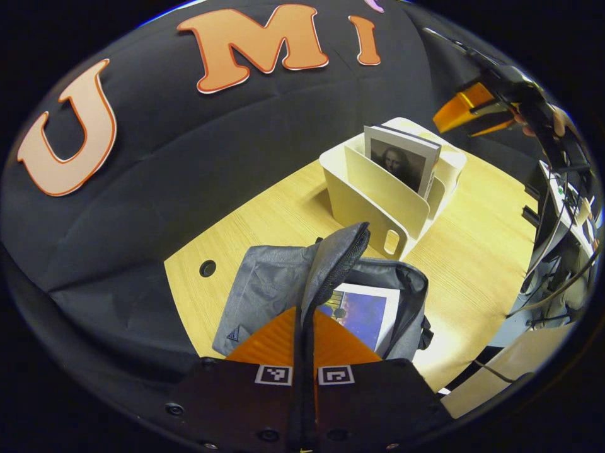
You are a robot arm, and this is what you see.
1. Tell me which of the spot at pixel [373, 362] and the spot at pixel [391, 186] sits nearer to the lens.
spot at pixel [373, 362]
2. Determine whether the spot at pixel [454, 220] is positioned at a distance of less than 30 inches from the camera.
yes
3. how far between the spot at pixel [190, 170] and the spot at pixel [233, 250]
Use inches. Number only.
10.7
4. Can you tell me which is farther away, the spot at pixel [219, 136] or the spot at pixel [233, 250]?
spot at pixel [233, 250]
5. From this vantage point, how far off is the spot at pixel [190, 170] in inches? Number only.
16.7
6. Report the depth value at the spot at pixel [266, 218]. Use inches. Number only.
23.1
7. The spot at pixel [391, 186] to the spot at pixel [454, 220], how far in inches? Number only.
9.6
